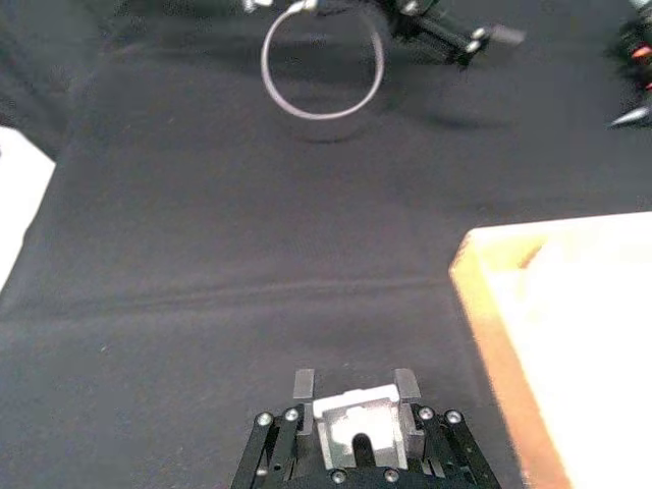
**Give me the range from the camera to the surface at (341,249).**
about 254 millimetres

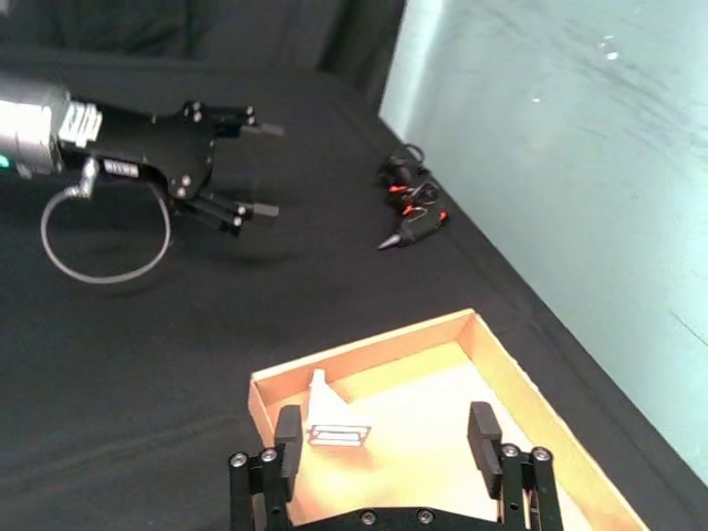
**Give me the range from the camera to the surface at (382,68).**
about 925 millimetres

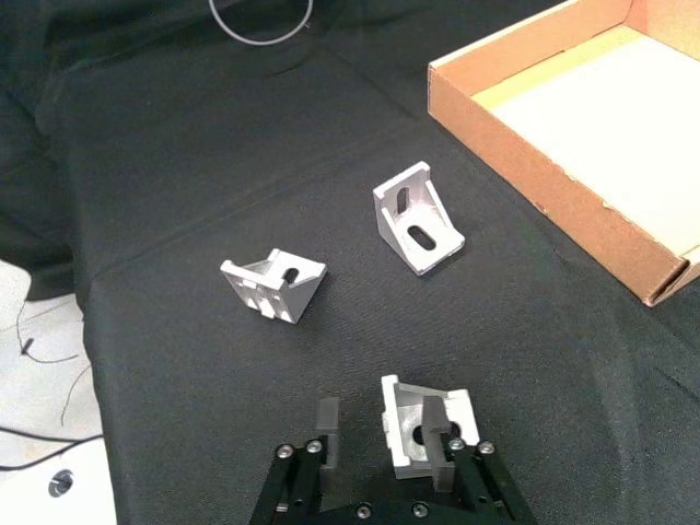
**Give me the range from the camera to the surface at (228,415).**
about 215 millimetres

